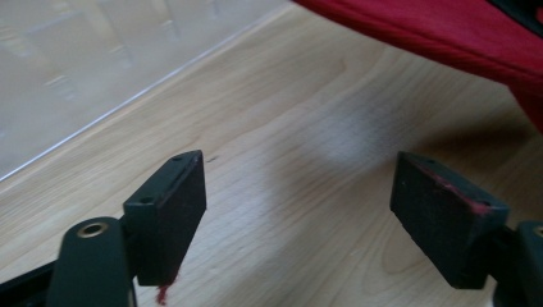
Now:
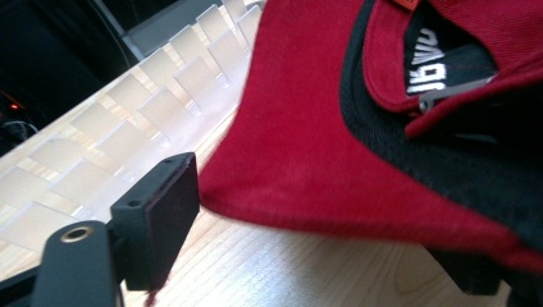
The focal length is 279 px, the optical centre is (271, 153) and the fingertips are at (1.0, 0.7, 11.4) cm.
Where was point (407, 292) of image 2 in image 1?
[394, 272]
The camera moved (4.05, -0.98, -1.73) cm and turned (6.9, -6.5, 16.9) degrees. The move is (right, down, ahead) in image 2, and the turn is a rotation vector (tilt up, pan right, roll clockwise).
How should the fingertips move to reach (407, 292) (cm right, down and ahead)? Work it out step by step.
Match in image 1: (394, 272)
Lens distortion: small
With the camera's turn undone = (394, 272) rotated by (-6.9, 6.5, -16.9) degrees = (481, 271)
Shift in x = 481 - 407 = 74 px
Pixels from centre = 481 - 271 = 210 px
Depth = (focal length * move right - pixels from centre * move ahead) / shift = (279 * 4.05 - 210 * (-1.73)) / 74 = (1129.95 - (-363.3)) / 74 = 1493.25 / 74 = 20.2 cm
Right of the camera = (x - centre x) * depth / focal length = (407 - 271) * 20.2 / 279 = 9.8 cm
Down from the camera = (y - centre y) * depth / focal length = (292 - 153) * 20.2 / 279 = 10.1 cm
Offset = (right, down, depth) - fingertips = (9.8, 10.1, 20.2) - (1.0, 0.7, 11.4) = (8.8, 9.4, 8.8) cm
Would the fingertips close on that exact spot? no
